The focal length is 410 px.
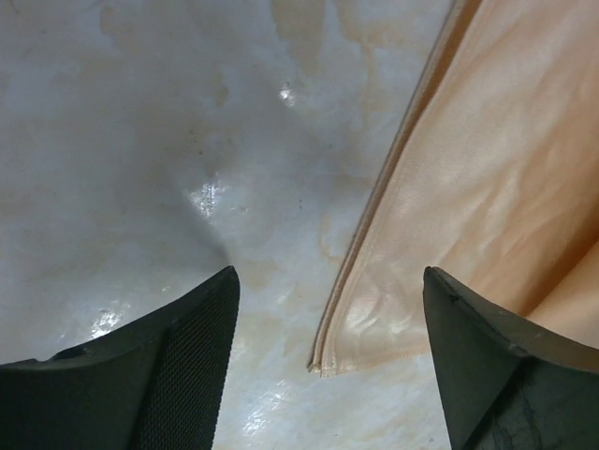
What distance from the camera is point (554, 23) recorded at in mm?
150

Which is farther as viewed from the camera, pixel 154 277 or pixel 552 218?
pixel 552 218

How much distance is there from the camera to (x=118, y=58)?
0.105 metres

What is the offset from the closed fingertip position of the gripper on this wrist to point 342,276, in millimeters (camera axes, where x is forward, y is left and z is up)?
(36, -8, -4)

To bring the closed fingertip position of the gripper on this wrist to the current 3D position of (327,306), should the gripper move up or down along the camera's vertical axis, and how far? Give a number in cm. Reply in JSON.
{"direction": "down", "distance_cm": 1.9}

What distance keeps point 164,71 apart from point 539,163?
180mm

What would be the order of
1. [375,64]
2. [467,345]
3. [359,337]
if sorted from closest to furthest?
[467,345] < [375,64] < [359,337]

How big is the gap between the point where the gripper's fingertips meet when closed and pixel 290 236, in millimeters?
24

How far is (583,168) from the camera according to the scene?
0.215 m

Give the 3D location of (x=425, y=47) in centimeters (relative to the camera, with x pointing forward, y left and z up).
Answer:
(13.5, -4.3, 6.1)

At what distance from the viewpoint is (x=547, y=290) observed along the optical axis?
0.913 ft

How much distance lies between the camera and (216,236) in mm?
147

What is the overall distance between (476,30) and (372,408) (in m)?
0.241

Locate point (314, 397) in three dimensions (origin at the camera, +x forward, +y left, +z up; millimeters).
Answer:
(237, -9, -101)

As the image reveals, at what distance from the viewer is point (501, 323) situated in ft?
0.291

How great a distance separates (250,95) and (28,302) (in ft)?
0.313

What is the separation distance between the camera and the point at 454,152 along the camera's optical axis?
0.169m

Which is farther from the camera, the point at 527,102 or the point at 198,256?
the point at 527,102

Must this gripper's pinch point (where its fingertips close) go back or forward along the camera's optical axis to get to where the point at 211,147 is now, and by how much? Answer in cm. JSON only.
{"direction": "back", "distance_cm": 2.2}

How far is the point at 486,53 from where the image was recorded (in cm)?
14.6

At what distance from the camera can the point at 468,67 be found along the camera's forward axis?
0.146 meters

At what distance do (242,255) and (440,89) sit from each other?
97 mm

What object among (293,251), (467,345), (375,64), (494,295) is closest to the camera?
(467,345)

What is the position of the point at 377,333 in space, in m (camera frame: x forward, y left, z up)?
(0.225, -0.044, -0.061)

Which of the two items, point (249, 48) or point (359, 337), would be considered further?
point (359, 337)

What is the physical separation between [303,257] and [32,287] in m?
0.093
